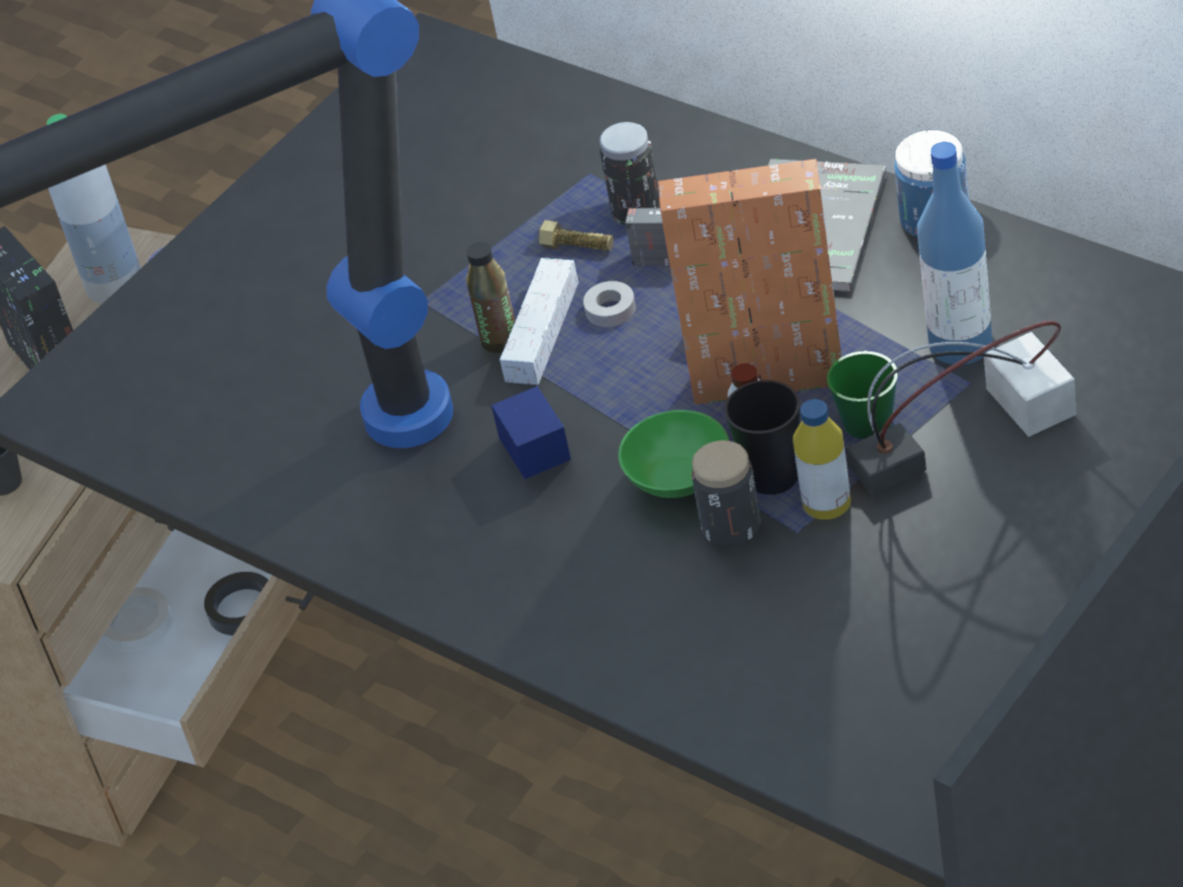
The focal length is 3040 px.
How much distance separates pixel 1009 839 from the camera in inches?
122.94

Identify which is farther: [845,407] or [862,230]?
[862,230]

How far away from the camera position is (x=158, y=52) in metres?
5.87

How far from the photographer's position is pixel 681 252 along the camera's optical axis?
3.45m

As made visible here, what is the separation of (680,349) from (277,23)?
2395 mm

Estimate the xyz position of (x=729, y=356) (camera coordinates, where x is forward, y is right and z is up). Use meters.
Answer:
(3.570, 0.161, 0.102)

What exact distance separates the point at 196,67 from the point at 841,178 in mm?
920

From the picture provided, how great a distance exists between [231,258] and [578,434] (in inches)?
23.61

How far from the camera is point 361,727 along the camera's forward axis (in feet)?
15.04

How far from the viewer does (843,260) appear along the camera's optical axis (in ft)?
12.27

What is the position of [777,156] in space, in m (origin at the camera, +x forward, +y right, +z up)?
(3.925, 0.240, 0.370)

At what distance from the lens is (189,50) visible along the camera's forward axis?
5.85 meters

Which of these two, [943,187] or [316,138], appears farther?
[316,138]

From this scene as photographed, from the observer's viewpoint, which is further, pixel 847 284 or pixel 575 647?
pixel 847 284

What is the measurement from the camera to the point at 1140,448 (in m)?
3.47

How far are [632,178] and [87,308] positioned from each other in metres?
1.04

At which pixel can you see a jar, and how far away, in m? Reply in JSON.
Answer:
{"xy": [725, 493], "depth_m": 3.390}

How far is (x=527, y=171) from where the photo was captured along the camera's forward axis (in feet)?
13.05
